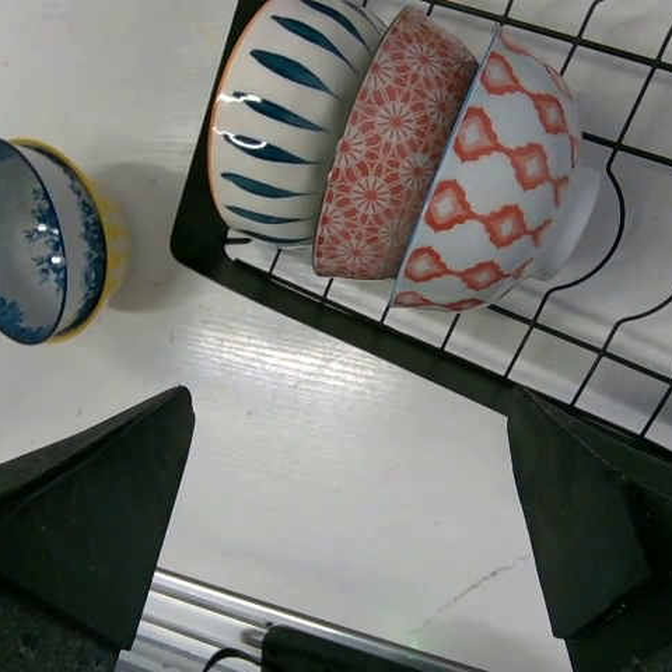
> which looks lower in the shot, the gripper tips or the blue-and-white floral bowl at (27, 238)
The gripper tips
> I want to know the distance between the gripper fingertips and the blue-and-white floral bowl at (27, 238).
About 12.5 in
